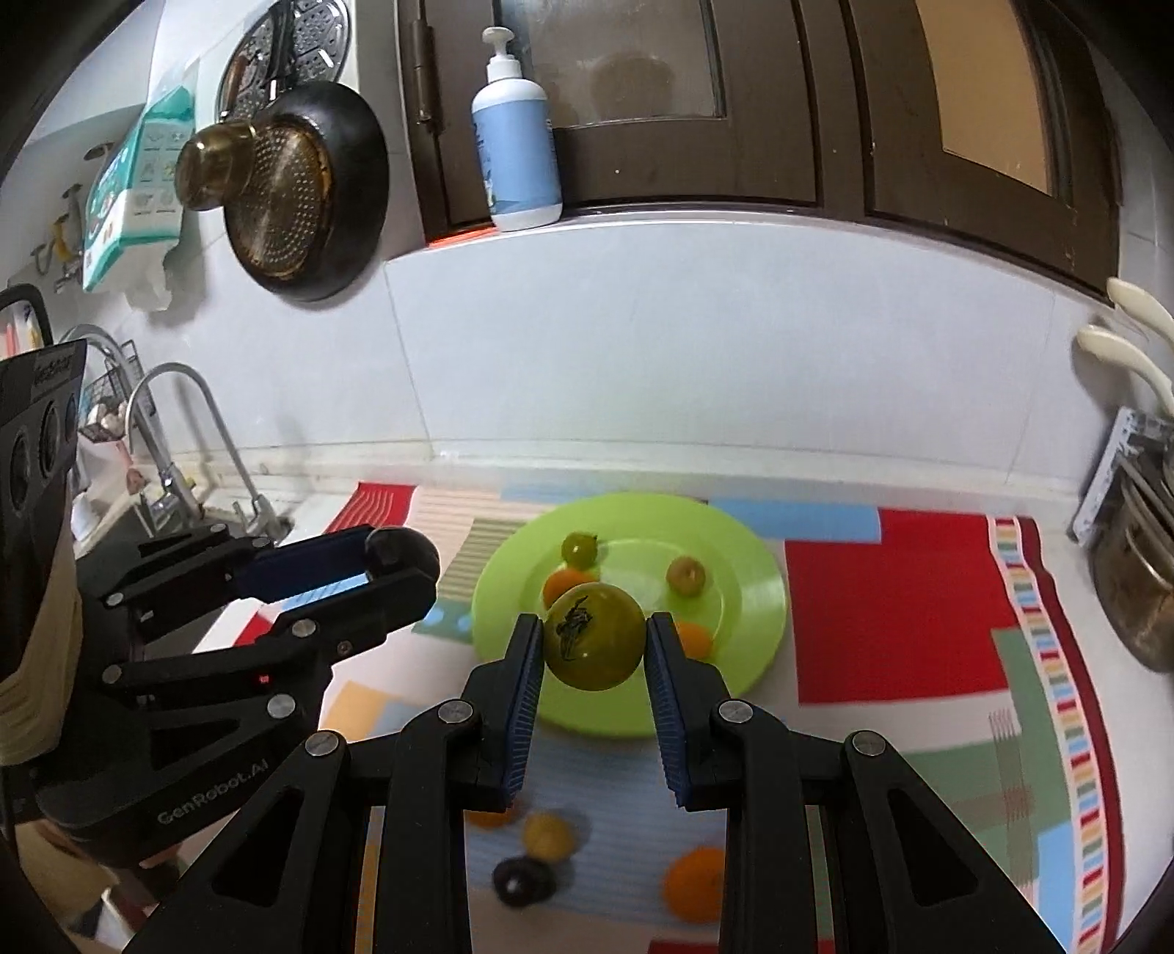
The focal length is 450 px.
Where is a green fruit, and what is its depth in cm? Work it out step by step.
Position in the image: (593, 630)
Endpoints: (544, 636), (644, 636)
Size in the image = 644 - 544 = 100 px
True size: about 2.6 cm
Distance = focal length * true size / size in the image = 450 * 2.6 / 100 = 11.7 cm
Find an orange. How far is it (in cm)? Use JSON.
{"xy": [695, 879], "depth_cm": 14.3}
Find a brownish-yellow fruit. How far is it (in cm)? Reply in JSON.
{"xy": [687, 574], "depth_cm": 30.2}
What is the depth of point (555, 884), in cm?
15.8
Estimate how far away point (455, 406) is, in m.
0.402
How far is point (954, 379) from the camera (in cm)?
27.1
